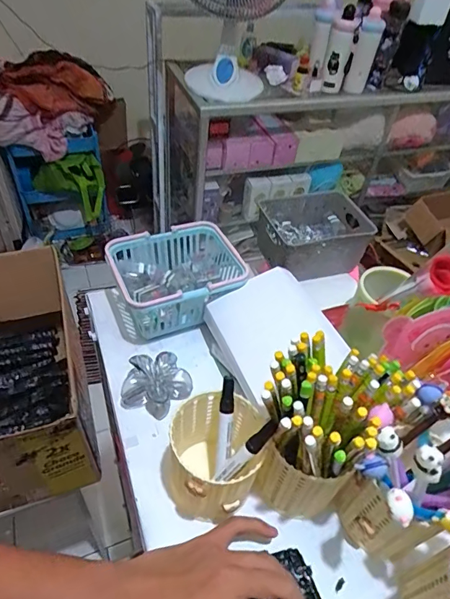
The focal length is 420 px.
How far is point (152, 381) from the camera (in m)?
0.467
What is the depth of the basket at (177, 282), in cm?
56.3
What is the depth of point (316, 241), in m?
0.573
